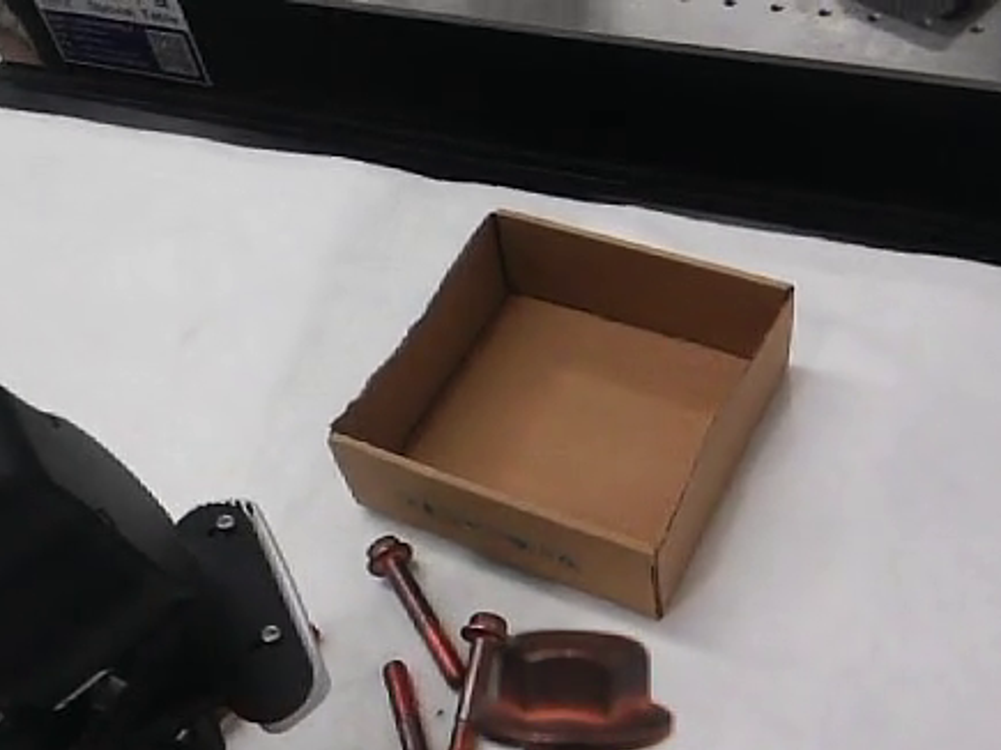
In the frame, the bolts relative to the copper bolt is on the left.
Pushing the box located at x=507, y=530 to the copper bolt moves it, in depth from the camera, closer
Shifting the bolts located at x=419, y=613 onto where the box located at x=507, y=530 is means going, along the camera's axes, 4cm right, 3cm up and 1cm back.
